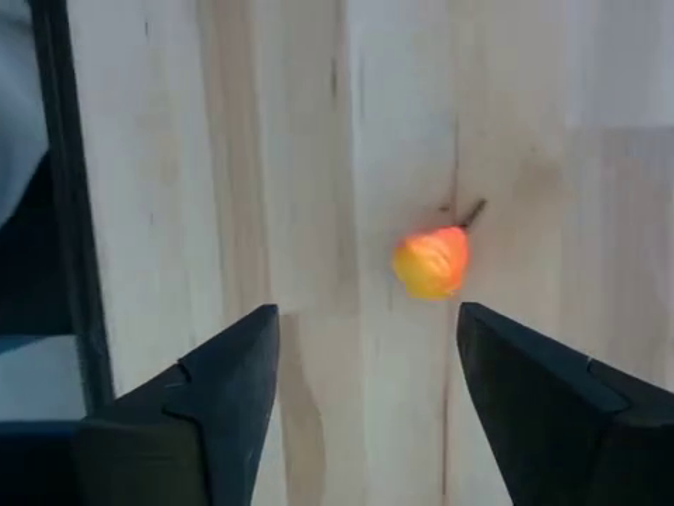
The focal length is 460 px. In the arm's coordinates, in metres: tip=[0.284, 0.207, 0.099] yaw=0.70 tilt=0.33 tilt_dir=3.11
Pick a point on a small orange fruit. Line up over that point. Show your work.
Small orange fruit: at (431, 263)
Where the gripper would land: (406, 272)
Gap right in the picture ≈ 0.010 m
Gap up in the picture ≈ 0.004 m
Picture right, in the arm's axes = (cos(yaw), sin(yaw)) = (cos(0.70), sin(0.70)) = (0.765, 0.644)
Picture up, in the arm's axes = (-sin(yaw), cos(yaw)) = (-0.644, 0.765)
Move = gap right × picture right + gap up × picture up = 0.010 × (0.765, 0.644) + 0.004 × (-0.644, 0.765) = (0.005, 0.010) m
Target = tip + move = (0.284, 0.207) + (0.005, 0.010) = (0.289, 0.217) m
Length of the move = √(0.005² + 0.010²) = 0.011 m
Lined up to begin with (within 0.02 m)? 0.011 < 0.02, so yes
